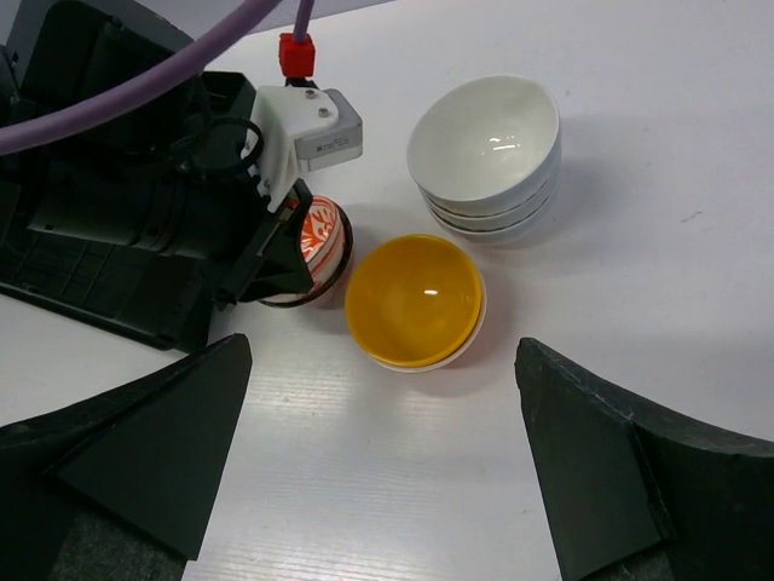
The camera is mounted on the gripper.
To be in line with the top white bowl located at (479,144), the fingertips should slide 7.1 centimetres to the right.
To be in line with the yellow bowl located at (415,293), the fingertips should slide 2.0 centimetres to the right.
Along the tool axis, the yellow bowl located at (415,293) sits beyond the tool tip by 18.4 centimetres.
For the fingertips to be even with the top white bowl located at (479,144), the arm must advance 25.9 centimetres.
